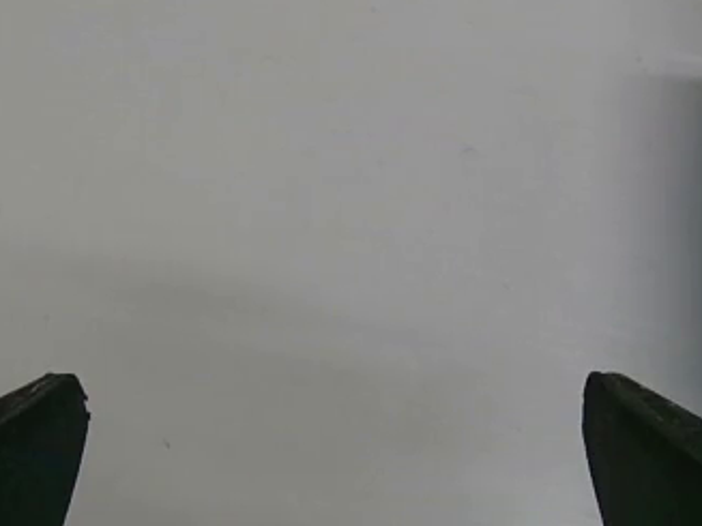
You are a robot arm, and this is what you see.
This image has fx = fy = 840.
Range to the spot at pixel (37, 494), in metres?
0.13 m
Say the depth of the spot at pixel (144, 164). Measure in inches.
11 in
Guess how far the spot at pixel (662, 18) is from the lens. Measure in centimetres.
32 cm
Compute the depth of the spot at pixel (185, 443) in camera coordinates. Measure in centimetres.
22 cm
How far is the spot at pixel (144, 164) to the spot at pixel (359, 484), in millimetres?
129 mm
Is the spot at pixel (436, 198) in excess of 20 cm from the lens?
yes
